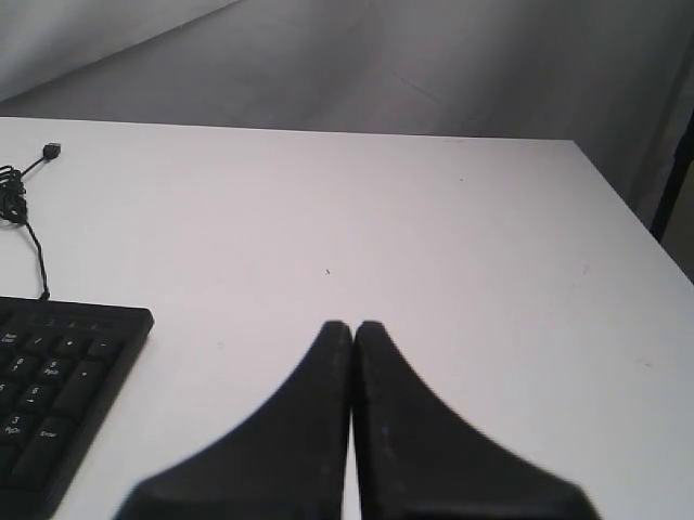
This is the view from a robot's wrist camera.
Between the surface at (x=308, y=57) and the surface at (x=433, y=60), how far is it? Reply in plain English.
=> Somewhere around 191 mm.
What distance separates the surface at (x=240, y=155) from the camera? Reply in plain English.
=> Maybe 598 mm.
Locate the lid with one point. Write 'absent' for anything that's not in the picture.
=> absent
Do you see a keyboard anywhere?
=> Yes.
